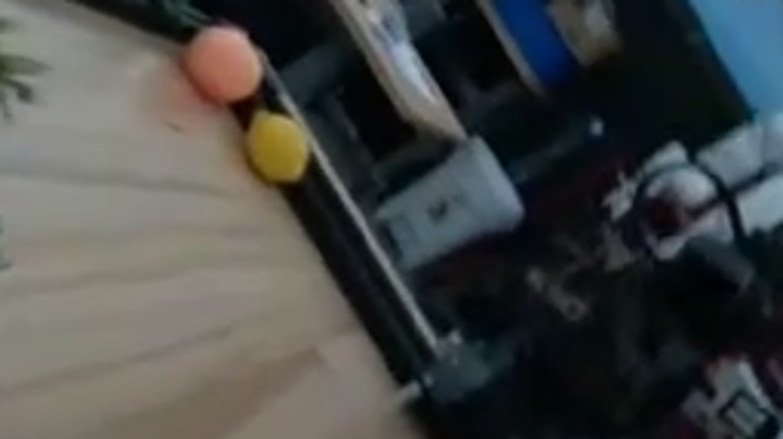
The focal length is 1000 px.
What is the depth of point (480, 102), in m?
4.580
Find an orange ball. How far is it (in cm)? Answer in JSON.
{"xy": [222, 66], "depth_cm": 70.4}
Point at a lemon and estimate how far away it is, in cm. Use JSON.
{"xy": [274, 145], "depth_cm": 73.3}
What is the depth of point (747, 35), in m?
4.446
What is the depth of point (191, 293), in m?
0.526
